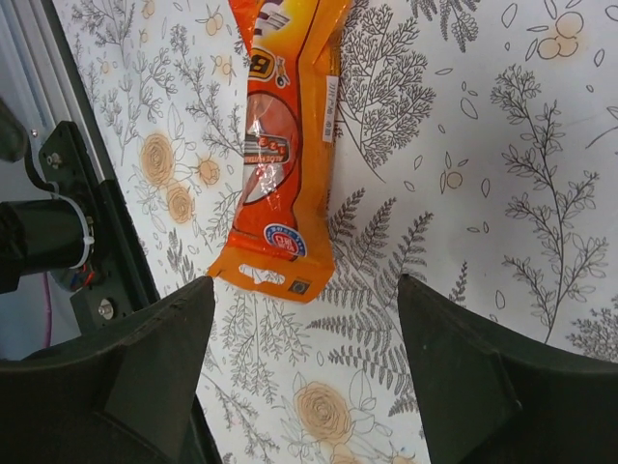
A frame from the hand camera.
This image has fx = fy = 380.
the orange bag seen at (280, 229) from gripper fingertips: 44 millimetres
